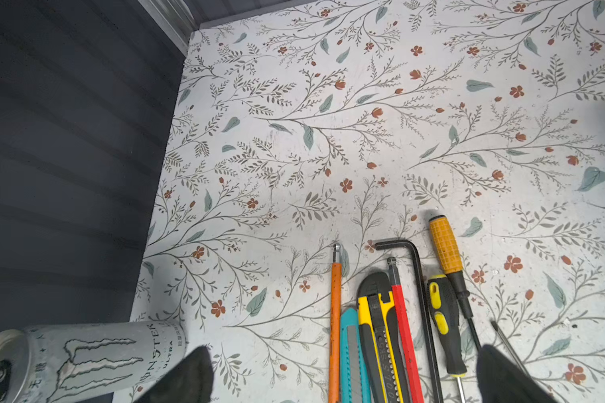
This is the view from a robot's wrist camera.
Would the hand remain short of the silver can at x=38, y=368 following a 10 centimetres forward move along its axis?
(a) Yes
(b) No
(b) No

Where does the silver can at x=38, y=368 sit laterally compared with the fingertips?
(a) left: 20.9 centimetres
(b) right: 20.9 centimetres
(a) left: 20.9 centimetres

